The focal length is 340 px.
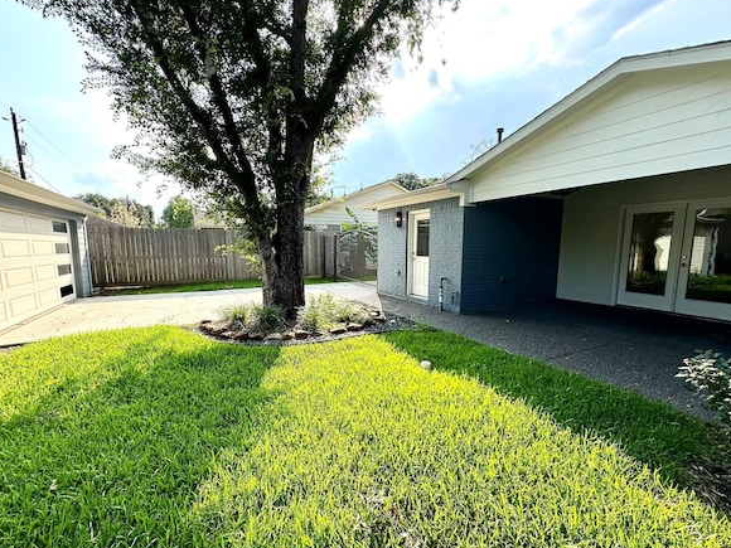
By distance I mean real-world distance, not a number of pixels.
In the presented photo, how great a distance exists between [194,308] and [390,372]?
5.66 meters

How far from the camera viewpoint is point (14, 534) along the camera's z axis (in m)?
1.72

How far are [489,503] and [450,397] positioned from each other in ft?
4.39

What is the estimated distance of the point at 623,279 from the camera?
7.66 metres

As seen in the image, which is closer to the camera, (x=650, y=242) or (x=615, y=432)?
(x=615, y=432)

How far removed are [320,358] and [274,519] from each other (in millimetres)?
2653

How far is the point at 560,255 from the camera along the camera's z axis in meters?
8.69

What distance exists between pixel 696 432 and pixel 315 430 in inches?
124

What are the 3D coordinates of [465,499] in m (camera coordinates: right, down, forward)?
(0.60, 1.37, 2.06)

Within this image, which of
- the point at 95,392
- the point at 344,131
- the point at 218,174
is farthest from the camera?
the point at 344,131

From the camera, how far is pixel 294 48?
5760 mm

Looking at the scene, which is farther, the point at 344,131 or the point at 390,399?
the point at 344,131

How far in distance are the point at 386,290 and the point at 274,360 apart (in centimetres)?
555

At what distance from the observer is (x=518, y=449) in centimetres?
253

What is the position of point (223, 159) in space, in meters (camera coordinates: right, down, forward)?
(-2.27, -1.82, 5.43)

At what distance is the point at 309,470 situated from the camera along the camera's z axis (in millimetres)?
2261

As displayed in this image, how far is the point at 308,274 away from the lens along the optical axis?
14.0 metres

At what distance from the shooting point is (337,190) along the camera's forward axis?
8.87 meters

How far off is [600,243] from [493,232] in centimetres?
269

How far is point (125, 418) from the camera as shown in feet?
9.46

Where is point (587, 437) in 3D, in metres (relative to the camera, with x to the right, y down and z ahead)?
(1.76, 1.31, 2.75)

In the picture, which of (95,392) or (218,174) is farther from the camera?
(218,174)

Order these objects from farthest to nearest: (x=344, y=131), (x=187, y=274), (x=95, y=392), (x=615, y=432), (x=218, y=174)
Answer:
(x=187, y=274), (x=344, y=131), (x=218, y=174), (x=95, y=392), (x=615, y=432)
